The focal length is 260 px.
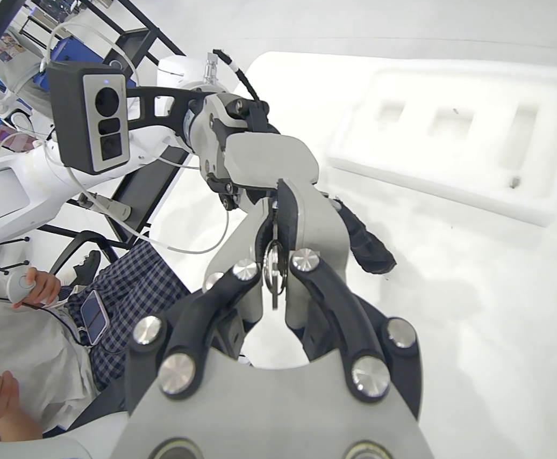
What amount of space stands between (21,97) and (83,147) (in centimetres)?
220.4

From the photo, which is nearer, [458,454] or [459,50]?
[458,454]

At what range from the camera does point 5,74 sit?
1.314 meters

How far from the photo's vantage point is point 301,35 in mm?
1528

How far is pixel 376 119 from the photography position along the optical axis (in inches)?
15.78

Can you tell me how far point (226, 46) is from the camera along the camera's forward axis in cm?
196.8

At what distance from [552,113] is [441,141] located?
136 millimetres

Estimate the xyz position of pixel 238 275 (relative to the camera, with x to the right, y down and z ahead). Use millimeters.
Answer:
(-14, 15, 85)

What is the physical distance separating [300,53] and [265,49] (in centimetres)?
139.0

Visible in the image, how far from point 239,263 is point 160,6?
492.3 centimetres

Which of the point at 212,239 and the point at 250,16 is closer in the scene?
the point at 212,239

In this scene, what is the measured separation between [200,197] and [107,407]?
0.507m

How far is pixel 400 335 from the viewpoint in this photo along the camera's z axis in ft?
0.233

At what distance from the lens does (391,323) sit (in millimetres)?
73

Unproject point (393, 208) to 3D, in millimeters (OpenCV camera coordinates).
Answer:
(174, -30, 390)

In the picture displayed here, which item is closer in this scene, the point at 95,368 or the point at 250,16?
the point at 95,368

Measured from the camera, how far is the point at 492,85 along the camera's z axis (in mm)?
321

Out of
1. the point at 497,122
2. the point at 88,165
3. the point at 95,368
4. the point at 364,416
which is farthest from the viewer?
the point at 95,368

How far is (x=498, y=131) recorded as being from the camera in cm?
31.0

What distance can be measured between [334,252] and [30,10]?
6.339 m

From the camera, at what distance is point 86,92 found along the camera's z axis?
0.138 m

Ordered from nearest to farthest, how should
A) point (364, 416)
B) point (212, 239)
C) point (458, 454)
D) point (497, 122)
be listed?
point (364, 416)
point (458, 454)
point (497, 122)
point (212, 239)

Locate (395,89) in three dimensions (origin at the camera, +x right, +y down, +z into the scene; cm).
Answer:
(19.5, -23.2, 39.7)
